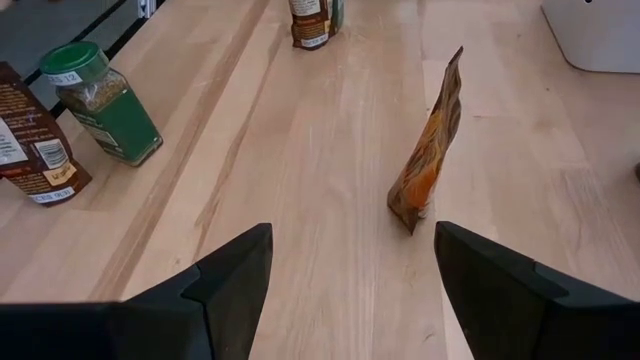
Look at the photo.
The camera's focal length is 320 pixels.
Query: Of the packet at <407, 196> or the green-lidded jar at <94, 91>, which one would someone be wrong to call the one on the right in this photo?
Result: the green-lidded jar
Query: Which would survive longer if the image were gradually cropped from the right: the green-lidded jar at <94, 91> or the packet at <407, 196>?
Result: the green-lidded jar
